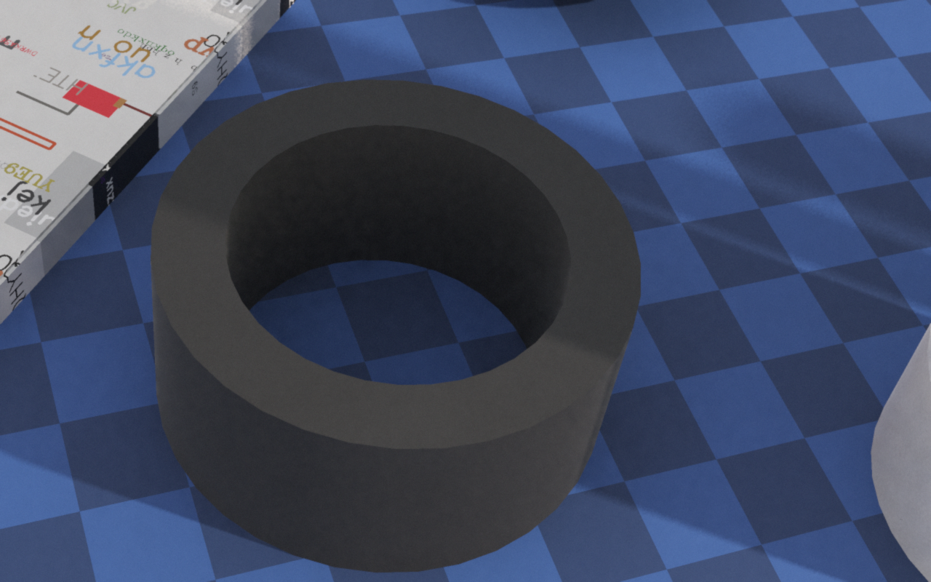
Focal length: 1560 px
Operator: How far do you reckon the point at 467,493 is from the point at 437,441, in centimetres? Roughly is fine. Answer in JSON.
Robot: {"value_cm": 2}
Operator: Which of the point at 467,493 or the point at 726,184 is the shorter distance from the camera? Answer in JSON.
Robot: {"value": "point at 467,493"}
Operator: Who's closer to the camera, the point at 30,9 or the point at 437,441? Answer in JSON.
Robot: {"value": "point at 437,441"}
Operator: Estimate the camera's range to the point at 220,495. Answer in centimetres. Roughly is fine. Answer in JSON.
Robot: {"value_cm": 34}
Operator: Say the depth of the point at 269,335. Answer in centimetres. Roughly is fine. Answer in JSON.
Robot: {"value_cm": 32}
Operator: In this picture, how far from the camera is the point at 238,377, in centimetres? Roughly is fine. Answer in JSON.
Robot: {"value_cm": 31}
